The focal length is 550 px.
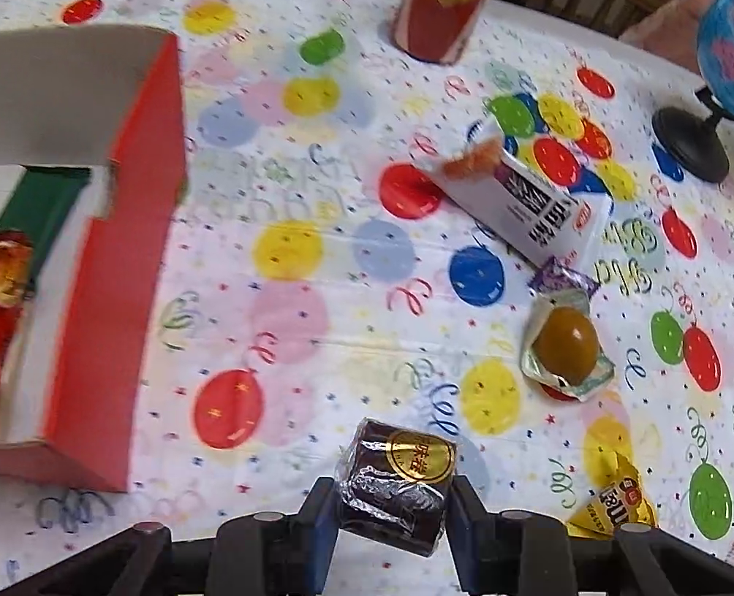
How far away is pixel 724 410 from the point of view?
12.88 inches

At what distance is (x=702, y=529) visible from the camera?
0.918 ft

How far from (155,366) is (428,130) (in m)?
0.252

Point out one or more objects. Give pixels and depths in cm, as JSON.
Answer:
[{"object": "small yellow packet", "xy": [613, 506], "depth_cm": 25.3}, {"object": "red cardboard box", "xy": [120, 281], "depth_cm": 22.1}, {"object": "white carton", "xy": [528, 210], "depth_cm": 32.3}, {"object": "packaged brown egg", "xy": [567, 341], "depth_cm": 29.5}, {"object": "gold seal", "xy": [422, 457], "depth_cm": 14.0}]

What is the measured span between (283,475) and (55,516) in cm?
11.9

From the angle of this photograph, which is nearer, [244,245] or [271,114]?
[244,245]

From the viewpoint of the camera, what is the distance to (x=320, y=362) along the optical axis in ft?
0.943

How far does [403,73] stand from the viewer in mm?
420

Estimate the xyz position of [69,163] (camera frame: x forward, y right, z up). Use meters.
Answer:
(0.316, -0.195, 0.093)

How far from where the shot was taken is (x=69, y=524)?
0.723ft

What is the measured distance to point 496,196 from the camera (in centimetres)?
33.2

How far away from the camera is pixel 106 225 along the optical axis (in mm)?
195

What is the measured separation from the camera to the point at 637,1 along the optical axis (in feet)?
2.424

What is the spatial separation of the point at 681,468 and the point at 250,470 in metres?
0.265

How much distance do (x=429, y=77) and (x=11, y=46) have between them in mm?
314

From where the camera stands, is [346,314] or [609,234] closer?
[346,314]

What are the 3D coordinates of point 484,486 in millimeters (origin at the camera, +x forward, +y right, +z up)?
(271, 61, -98)
